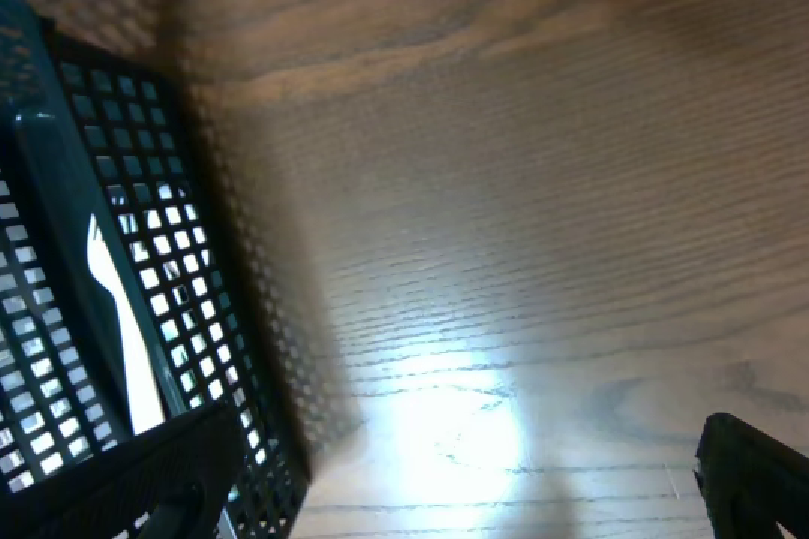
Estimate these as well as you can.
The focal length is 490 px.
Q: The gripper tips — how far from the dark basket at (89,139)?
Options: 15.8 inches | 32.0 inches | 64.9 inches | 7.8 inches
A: 7.8 inches
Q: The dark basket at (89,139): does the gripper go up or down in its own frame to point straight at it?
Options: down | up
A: up
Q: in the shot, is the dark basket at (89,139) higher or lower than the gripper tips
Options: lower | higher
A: higher
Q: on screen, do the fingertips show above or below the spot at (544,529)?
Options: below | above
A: above
